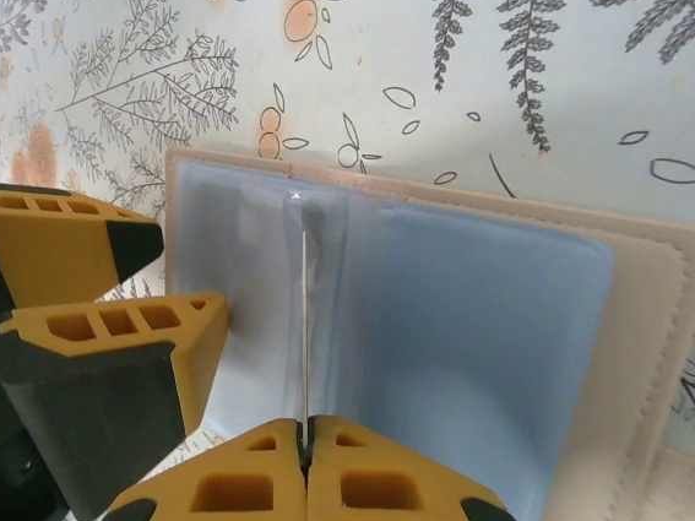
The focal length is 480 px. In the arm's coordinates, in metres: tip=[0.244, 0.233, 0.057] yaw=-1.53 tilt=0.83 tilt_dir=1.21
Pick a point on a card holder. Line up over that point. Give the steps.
Card holder: at (487, 305)
Spot straight below the gripper: (427, 379)
Offset right in the picture ≈ 0.015 m
Offset up in the picture ≈ 0.021 m
Picture right, in the arm's axes = (cos(yaw), sin(yaw)) = (cos(-1.53), sin(-1.53)) = (0.041, -0.999)
Picture up, in the arm's axes = (-sin(yaw), cos(yaw)) = (0.999, 0.041)
Move = offset right · picture right + offset up · picture up = 0.015 · (0.041, -0.999) + 0.021 · (0.999, 0.041) = (0.022, -0.014) m
New position = tip + move = (0.244, 0.233) + (0.022, -0.014) = (0.266, 0.219) m
Length of the move = √(0.022² + (-0.014)²) = 0.026 m
Lined up already (within 0.02 m)? 0.026 ≥ 0.02, so no
